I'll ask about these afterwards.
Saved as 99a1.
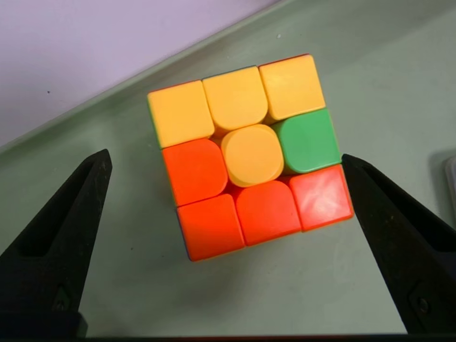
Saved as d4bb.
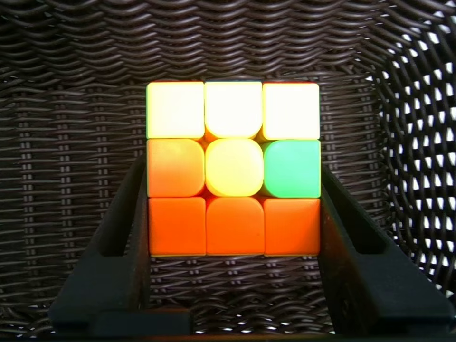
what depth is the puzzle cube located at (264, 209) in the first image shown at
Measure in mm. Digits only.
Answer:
98
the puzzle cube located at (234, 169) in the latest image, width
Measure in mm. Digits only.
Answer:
20
